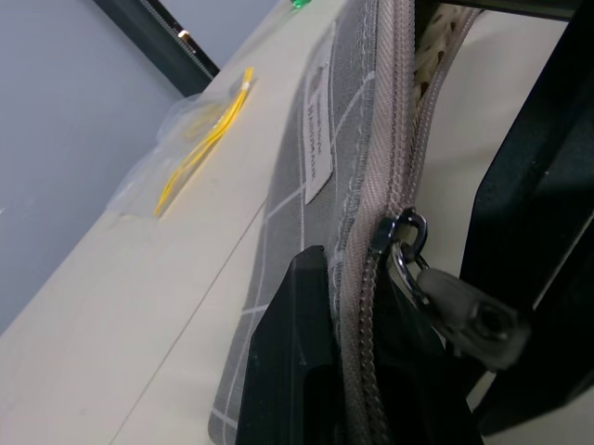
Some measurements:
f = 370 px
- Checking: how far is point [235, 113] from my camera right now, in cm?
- 44.9 cm
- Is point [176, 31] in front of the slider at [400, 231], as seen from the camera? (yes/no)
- No
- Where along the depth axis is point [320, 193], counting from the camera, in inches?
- 4.6 in
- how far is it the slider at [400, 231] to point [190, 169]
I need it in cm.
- 38.1 cm
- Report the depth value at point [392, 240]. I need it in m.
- 0.066 m
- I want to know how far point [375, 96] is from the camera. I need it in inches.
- 3.0 in
